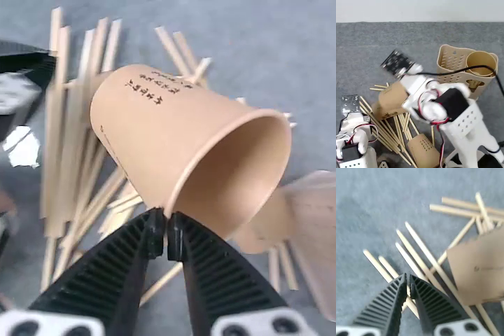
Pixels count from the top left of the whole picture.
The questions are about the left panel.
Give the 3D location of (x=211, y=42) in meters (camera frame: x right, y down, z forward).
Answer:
(0.044, -0.129, 0.322)

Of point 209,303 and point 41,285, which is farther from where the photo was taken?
point 41,285

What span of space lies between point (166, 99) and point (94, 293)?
96 millimetres

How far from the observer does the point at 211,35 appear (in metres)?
0.323

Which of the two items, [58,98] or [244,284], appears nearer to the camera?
[244,284]

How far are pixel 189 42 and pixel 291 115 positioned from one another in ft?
0.423

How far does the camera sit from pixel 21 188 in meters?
0.301

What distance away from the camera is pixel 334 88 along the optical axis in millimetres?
327

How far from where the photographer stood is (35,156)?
0.994 feet

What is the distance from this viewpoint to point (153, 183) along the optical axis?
0.460 feet

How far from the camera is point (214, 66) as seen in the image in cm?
32.1

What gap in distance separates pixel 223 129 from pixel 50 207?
225mm

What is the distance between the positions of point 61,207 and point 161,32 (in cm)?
19.6

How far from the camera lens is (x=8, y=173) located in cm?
30.2

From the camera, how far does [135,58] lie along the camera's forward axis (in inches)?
12.38

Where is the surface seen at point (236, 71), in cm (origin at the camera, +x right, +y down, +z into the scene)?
(7.1, -10.0, 32.2)
